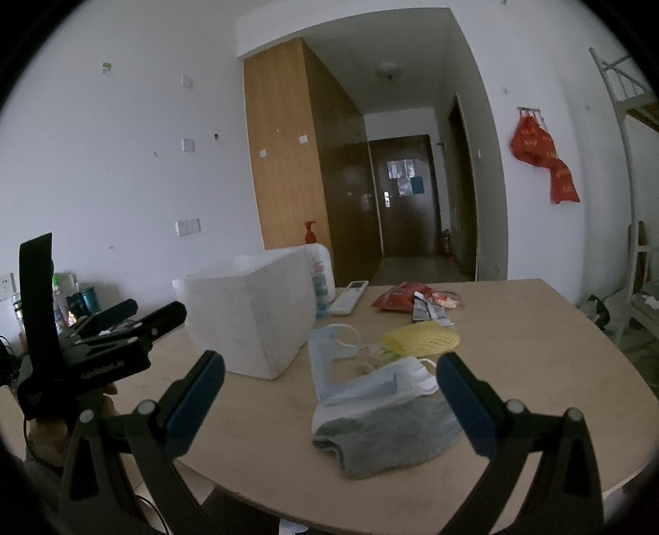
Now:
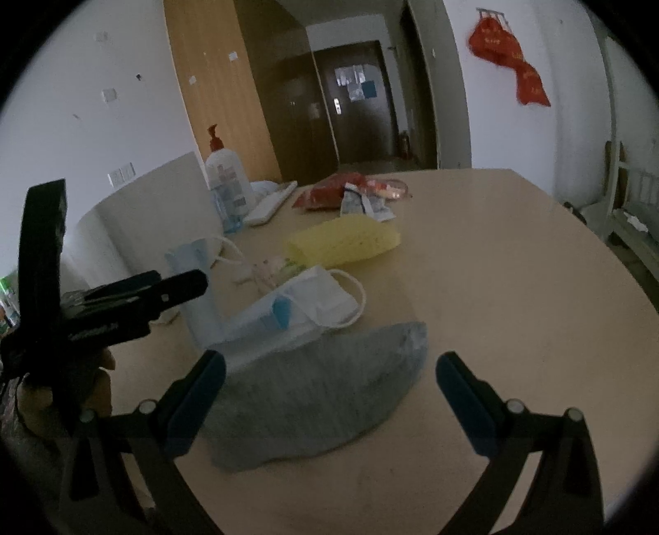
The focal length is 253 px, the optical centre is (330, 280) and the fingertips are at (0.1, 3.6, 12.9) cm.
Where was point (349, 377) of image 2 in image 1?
[435, 421]
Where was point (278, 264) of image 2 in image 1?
[375, 350]
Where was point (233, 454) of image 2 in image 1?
[359, 465]
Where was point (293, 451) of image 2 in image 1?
[401, 461]
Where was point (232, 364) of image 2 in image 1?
[353, 411]
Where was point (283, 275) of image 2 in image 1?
[384, 359]
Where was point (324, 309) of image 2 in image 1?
[418, 383]
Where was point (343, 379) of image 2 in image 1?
[432, 421]
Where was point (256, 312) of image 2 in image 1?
[379, 380]
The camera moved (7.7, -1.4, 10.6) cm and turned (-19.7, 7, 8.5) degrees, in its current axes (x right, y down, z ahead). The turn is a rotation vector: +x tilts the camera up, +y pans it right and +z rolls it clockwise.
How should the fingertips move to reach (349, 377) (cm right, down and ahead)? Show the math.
Match in image 1: (435, 421)
Lens distortion: too large to triangulate
Depth ~ 14.6 cm
Right of the camera ~ 1.2 cm
Down from the camera ~ 5.9 cm
Offset = (right, down, depth) - fingertips = (1.2, 5.9, 14.6) - (0.1, 3.6, 12.9) = (1.1, 2.3, 1.7) cm
Would the fingertips close on that exact spot? no
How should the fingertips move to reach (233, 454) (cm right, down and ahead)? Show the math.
Match in image 1: (359, 465)
Lens distortion: too large to triangulate
Depth ~ 11.4 cm
Right of the camera ~ -5.7 cm
Down from the camera ~ 10.2 cm
Offset = (right, down, depth) - fingertips = (-5.7, 10.2, 11.4) - (0.1, 3.6, 12.9) = (-5.8, 6.6, -1.5) cm
Would the fingertips close on that exact spot? no
